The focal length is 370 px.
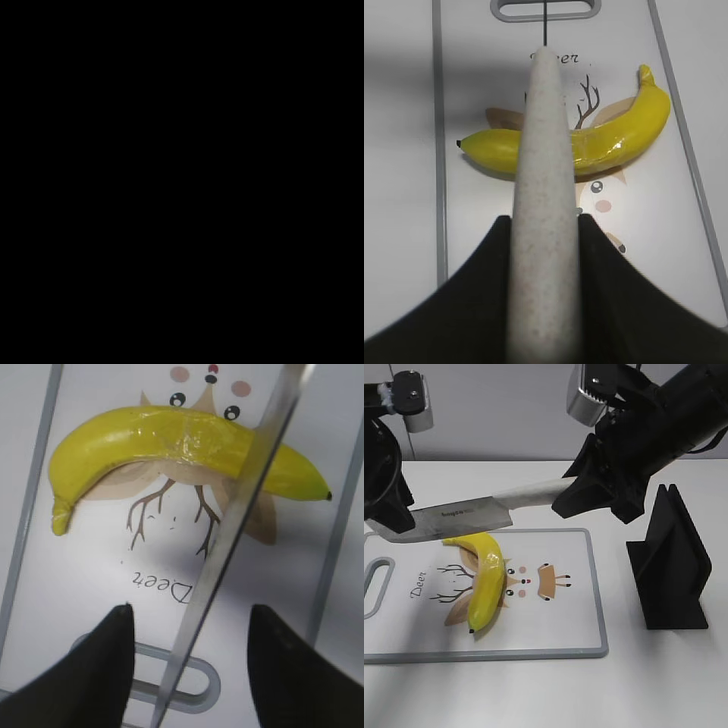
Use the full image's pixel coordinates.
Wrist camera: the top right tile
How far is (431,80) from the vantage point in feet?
1.124

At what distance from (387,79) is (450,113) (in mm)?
71

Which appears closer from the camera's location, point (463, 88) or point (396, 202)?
point (396, 202)

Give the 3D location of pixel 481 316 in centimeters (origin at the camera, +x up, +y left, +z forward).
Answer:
(-2.5, 1.2, 6.9)

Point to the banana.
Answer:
(623, 137)

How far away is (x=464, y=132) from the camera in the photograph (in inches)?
12.76

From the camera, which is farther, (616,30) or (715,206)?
(616,30)

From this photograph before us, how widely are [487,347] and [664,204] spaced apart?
0.861 ft

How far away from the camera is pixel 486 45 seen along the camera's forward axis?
1.152 feet

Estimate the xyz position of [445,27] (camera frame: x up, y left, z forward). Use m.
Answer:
(0.150, 0.097, 0.358)

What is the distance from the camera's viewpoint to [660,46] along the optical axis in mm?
351

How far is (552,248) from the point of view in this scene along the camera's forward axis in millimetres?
95

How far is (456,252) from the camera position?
293 mm

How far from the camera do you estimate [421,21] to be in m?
0.362

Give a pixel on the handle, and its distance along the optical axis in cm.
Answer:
(545,152), 11.2 cm

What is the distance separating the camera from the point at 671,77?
0.342m

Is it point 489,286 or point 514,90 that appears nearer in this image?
point 489,286

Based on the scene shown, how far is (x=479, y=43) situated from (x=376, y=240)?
0.199m

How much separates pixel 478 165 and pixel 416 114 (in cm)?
7.7
